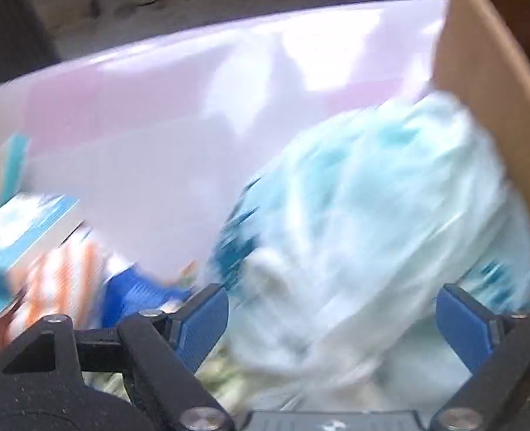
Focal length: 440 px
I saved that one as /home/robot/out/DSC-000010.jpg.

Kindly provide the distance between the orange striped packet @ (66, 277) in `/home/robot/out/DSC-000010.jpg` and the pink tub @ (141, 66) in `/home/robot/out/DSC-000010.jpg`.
24.3 cm
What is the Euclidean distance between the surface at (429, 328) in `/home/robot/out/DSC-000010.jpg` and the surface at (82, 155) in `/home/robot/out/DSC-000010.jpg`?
32.7 cm
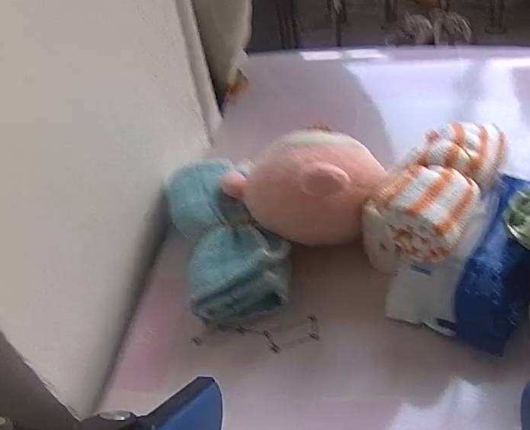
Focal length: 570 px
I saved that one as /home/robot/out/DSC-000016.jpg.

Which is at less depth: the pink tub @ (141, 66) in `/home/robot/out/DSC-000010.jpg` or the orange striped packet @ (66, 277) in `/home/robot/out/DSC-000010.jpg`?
the orange striped packet
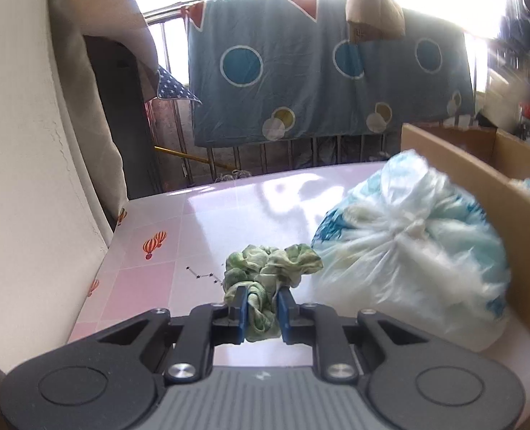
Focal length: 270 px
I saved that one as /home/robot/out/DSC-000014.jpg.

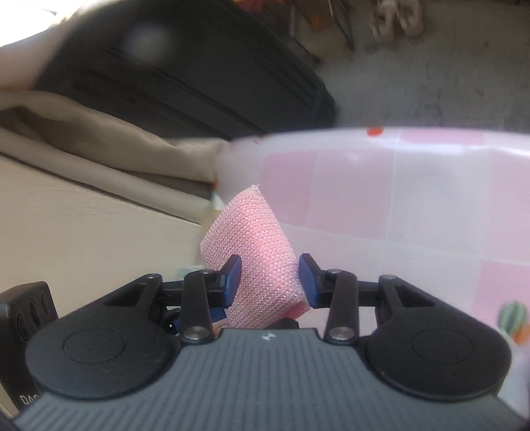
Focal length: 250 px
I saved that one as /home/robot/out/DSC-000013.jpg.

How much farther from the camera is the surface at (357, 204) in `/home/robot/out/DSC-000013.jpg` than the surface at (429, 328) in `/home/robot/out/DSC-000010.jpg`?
6.0 cm
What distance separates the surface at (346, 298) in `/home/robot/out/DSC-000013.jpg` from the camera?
7.6 cm
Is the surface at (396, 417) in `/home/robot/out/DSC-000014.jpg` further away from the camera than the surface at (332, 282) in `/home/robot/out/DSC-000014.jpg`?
no
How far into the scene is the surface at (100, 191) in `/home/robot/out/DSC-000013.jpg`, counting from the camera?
30.9 cm
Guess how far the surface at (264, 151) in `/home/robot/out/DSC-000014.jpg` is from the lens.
152.3 cm
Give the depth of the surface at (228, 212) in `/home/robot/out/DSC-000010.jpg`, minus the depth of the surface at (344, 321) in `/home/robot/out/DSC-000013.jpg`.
27.5 cm
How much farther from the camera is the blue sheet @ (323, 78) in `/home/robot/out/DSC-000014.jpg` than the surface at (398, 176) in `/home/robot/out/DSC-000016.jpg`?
93.5 cm
